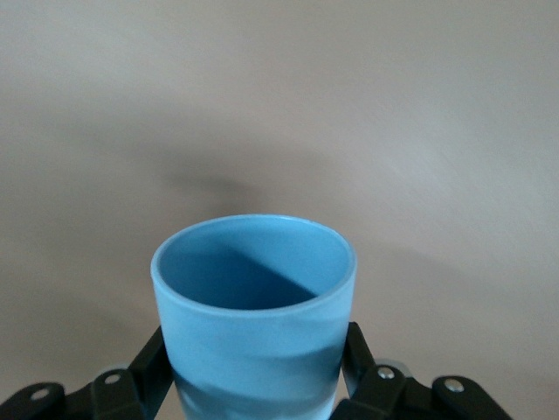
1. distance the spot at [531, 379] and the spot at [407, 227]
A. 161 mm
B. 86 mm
A
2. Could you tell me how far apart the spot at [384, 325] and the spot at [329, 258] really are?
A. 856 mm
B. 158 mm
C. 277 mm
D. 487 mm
B
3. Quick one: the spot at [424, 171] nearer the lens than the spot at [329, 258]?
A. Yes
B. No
B
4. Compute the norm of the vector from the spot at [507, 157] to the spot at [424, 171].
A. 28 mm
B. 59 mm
B
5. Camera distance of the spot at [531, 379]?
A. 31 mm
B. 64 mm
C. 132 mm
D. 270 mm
D
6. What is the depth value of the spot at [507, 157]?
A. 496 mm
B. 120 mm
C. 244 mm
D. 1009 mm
C
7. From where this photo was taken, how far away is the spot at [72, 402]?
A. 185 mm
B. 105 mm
B
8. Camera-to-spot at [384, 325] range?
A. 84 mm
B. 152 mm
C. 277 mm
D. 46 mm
C
